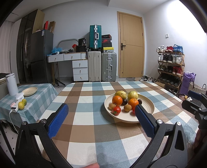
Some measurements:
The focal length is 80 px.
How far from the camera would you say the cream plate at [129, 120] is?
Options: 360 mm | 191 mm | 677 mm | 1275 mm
191 mm
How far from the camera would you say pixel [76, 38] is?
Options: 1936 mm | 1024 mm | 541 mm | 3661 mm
1936 mm
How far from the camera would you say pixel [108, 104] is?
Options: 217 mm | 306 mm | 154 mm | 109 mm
306 mm
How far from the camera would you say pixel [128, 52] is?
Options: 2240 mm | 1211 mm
2240 mm
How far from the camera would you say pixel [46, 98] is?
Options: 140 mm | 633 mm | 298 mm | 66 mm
633 mm
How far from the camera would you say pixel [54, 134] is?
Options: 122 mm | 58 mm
58 mm
